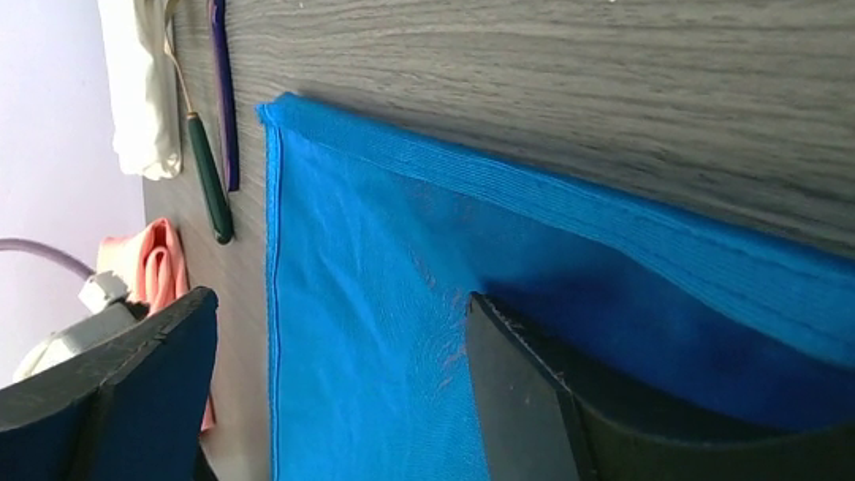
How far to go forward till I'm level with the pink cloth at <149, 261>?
0.235m
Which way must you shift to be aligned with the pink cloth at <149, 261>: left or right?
Left
